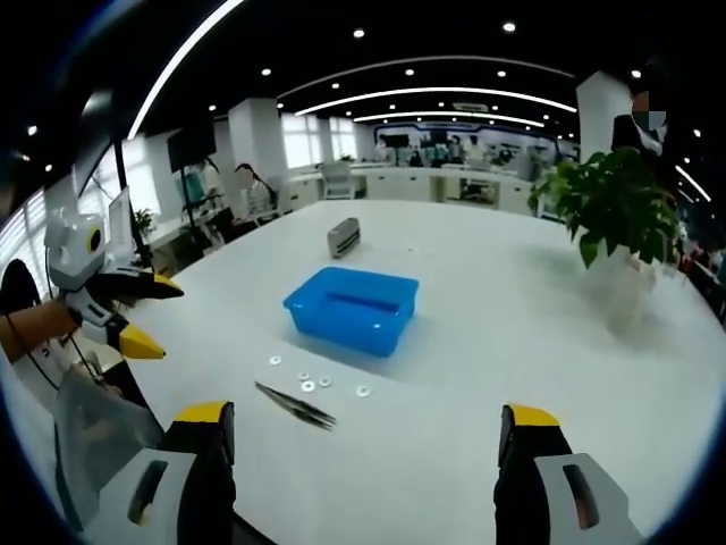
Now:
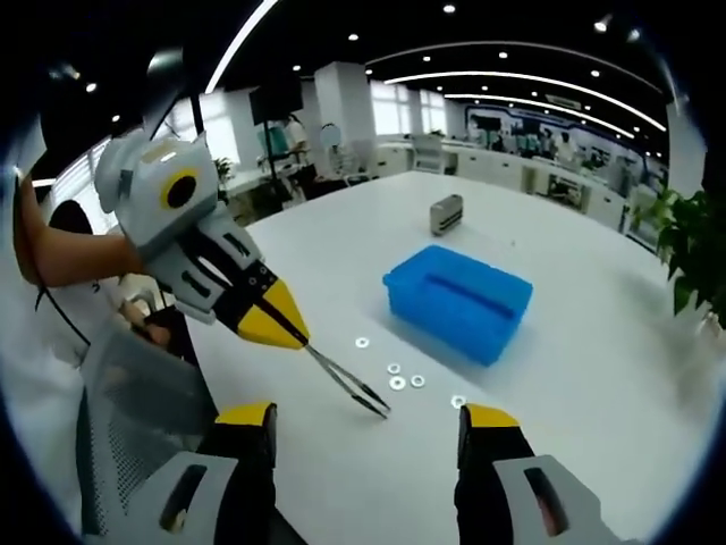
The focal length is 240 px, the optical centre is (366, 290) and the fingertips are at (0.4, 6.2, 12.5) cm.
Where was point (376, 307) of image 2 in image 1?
[284, 329]
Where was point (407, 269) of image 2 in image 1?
[306, 292]
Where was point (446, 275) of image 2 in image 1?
[341, 290]
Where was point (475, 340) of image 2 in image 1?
[371, 338]
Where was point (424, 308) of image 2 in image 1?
[324, 321]
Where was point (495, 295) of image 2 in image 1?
[385, 298]
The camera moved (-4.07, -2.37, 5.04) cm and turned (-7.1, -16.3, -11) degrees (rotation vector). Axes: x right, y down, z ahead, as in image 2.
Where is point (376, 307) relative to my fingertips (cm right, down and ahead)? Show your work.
Match in image 1: (284, 329)
Lens distortion: too large to triangulate
Depth by eye ~ 33.3 cm
Right of the camera = (x - centre x) * depth / focal length = (376 - 366) * 33.3 / 240 = 1.4 cm
Down from the camera = (y - centre y) * depth / focal length = (307 - 290) * 33.3 / 240 = 2.4 cm
From the fingertips = (right, down, depth) - fingertips = (1.4, 2.4, 33.3) - (0.4, 6.2, 12.5) = (1.0, -3.8, 20.8) cm
If I closed now, would that point be between the fingertips? no
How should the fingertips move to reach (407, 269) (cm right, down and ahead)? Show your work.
Match in image 1: (306, 292)
Lens distortion: too large to triangulate
Depth by eye ~ 32.7 cm
Right of the camera ~ 5.8 cm
Down from the camera ~ -2.9 cm
From the fingertips = (right, down, depth) - fingertips = (5.8, -2.9, 32.7) - (0.4, 6.2, 12.5) = (5.4, -9.1, 20.2) cm
If I closed now, would that point be between the fingertips? no
